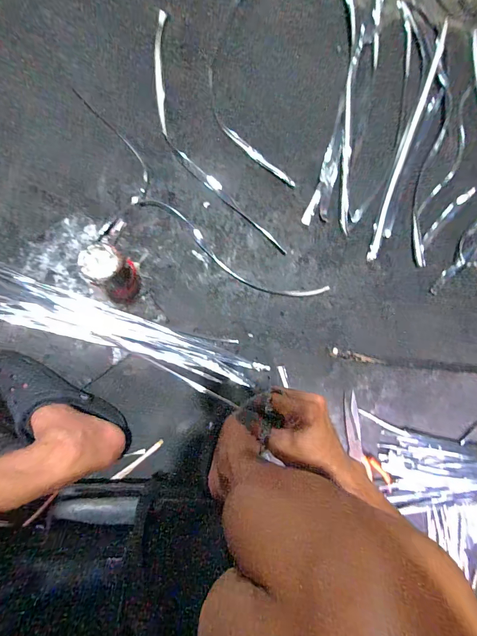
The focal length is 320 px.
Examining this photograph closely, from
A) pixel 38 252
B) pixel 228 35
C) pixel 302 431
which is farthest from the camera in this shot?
pixel 228 35

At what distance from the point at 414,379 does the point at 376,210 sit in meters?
0.329

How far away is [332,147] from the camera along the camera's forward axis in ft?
1.946

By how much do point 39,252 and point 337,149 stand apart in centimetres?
55.5

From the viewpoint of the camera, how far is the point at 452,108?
23.72 inches

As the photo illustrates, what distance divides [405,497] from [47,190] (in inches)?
33.57

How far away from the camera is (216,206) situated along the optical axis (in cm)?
58.1

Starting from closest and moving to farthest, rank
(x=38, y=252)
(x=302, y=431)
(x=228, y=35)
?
1. (x=302, y=431)
2. (x=38, y=252)
3. (x=228, y=35)

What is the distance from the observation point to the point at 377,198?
1.965 feet

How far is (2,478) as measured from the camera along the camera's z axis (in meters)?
0.373

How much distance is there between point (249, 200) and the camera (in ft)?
1.932

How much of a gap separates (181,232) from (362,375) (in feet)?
1.417

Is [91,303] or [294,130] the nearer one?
[91,303]

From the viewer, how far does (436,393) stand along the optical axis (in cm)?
60.5

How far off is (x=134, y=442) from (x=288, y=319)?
362 mm

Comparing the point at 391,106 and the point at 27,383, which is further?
the point at 391,106

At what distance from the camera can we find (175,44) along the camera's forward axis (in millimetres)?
555

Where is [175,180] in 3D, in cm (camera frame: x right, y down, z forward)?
(-11.4, -24.7, 57.2)

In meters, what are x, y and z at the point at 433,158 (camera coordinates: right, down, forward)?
(0.371, -0.304, 0.603)

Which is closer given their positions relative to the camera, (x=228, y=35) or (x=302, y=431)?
(x=302, y=431)

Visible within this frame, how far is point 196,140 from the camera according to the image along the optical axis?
1.902 ft

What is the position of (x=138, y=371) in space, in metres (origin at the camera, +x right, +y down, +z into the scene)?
(-0.182, 0.097, 0.577)

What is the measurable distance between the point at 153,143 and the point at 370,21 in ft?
1.552
